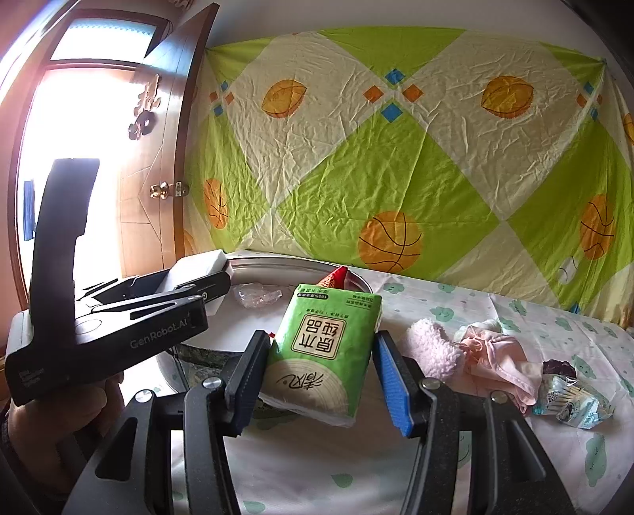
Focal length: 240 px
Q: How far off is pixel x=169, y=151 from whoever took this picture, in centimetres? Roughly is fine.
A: 69 cm
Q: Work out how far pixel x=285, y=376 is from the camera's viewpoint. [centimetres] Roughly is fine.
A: 10 cm
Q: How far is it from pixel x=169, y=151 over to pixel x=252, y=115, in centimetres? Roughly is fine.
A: 38 cm
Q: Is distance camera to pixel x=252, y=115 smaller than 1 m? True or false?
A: true
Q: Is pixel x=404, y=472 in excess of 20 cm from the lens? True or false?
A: false
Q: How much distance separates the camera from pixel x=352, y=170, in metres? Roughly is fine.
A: 0.51 m
